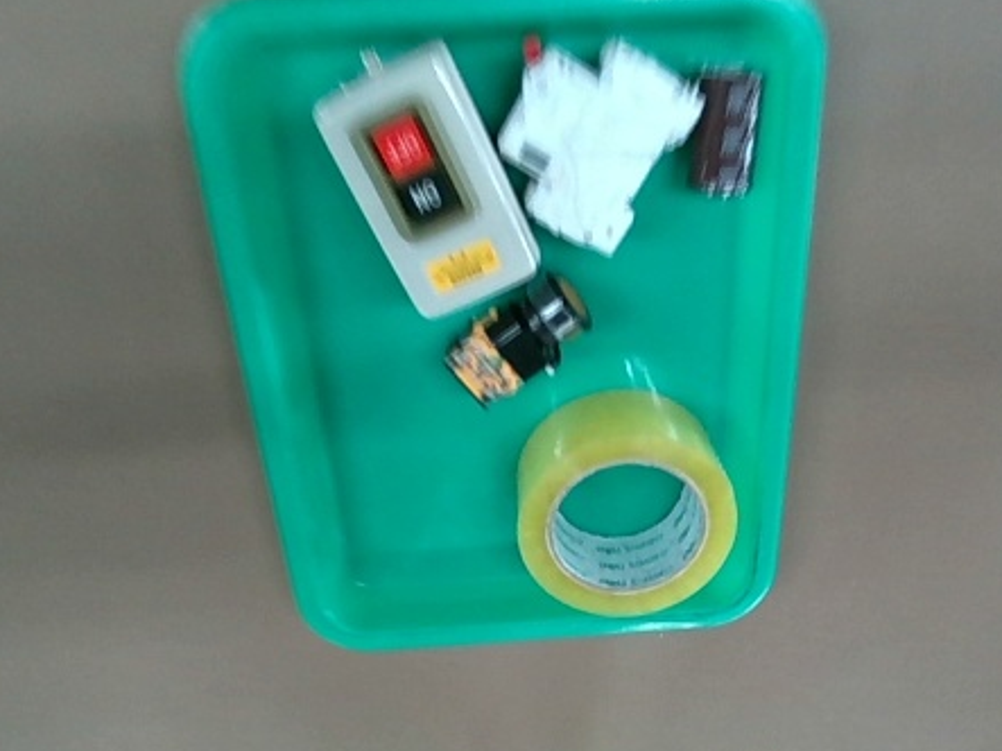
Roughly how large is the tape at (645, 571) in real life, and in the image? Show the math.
True size ≈ 11.8 cm
Edge pixels: (627, 392), (627, 614)
Size in pixels = 614 − 392 = 222 px
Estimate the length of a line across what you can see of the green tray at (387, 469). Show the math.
True size ≈ 26.5 cm
Edge pixels: (233, 327), (804, 292)
Size in pixels = √((804 − 233)² + (327 − 292)²) = 572 px
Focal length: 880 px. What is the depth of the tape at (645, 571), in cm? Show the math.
Distance = focal length × true size ÷ size in pixels = 880 × 11.8 ÷ 222 = 46.8 cm
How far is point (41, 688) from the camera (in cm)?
53.5
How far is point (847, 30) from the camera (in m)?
0.376
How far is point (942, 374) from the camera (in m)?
0.460
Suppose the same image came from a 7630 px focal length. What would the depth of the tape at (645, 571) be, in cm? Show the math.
Distance = focal length × true size ÷ size in pixels = 7630 × 11.8 ÷ 222 = 405.6 cm
